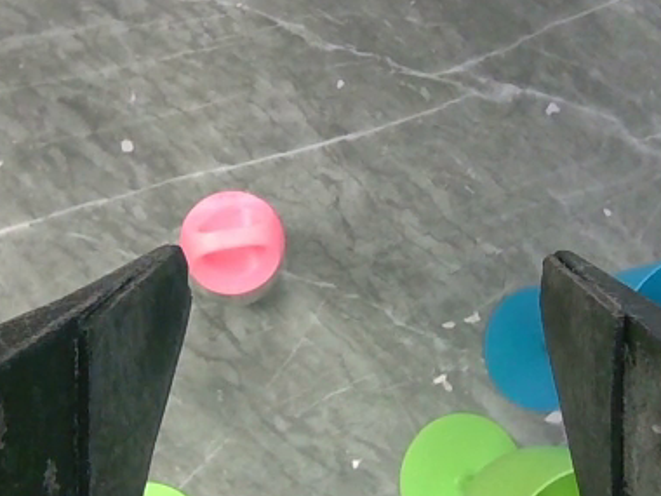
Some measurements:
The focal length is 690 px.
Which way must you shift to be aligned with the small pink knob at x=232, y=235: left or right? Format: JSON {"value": "left"}
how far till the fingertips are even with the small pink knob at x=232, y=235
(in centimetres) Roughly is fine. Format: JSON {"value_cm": 7}
